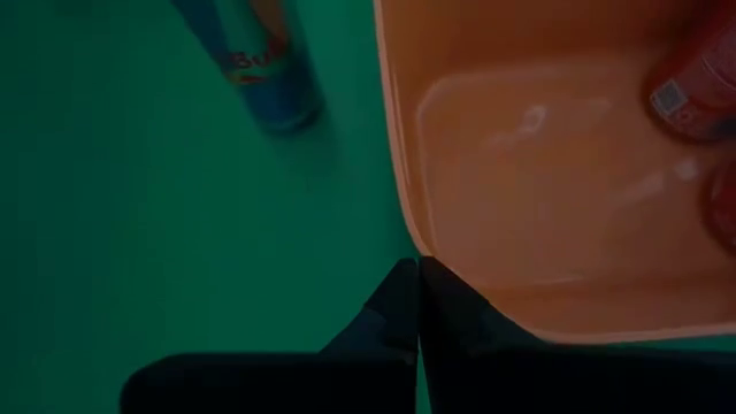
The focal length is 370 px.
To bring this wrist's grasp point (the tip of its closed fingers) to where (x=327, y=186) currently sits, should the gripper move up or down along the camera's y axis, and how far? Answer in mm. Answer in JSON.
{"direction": "up", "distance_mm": 34}

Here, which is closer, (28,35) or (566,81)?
(566,81)

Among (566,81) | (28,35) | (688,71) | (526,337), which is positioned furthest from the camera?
(28,35)

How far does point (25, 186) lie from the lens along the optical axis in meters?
0.262

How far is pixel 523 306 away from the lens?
21.7 centimetres

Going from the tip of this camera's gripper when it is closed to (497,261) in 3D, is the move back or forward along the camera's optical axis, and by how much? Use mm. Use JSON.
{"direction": "forward", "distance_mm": 123}

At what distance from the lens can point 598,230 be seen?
234 millimetres

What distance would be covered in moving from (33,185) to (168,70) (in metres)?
0.124

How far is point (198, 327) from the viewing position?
0.231m

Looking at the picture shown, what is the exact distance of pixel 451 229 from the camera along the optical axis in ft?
0.785

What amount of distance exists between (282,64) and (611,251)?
8.77 inches

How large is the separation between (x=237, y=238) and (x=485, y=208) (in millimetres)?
162

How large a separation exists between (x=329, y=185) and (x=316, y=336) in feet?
0.315

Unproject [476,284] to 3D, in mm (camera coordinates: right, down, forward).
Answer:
(64, 45, 229)

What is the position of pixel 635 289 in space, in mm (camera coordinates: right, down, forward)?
(157, 47, 222)

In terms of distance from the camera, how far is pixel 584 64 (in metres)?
0.263

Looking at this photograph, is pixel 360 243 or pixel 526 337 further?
pixel 360 243

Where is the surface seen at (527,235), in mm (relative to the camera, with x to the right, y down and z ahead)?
(98, 16, 236)

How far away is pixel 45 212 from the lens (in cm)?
25.7

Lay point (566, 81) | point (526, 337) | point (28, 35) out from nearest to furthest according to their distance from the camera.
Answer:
point (526, 337)
point (566, 81)
point (28, 35)

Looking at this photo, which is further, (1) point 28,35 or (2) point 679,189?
(1) point 28,35

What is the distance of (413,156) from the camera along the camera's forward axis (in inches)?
9.88

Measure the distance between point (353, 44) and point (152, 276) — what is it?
0.215 meters

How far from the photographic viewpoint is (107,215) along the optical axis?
25.4cm

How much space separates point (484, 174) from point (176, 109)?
0.736ft

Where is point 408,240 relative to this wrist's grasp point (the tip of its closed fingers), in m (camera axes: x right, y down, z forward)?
(0.013, 0.001, 0.131)

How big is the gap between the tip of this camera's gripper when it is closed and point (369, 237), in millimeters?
133
